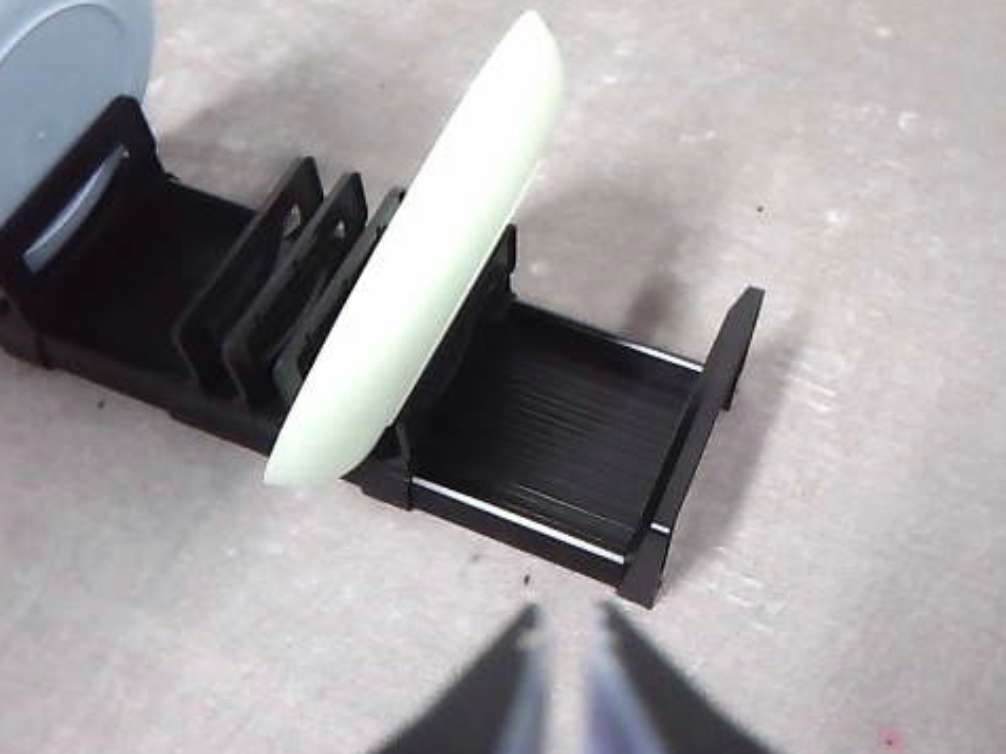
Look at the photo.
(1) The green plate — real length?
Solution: About 6.6 in
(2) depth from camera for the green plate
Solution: About 10.6 in
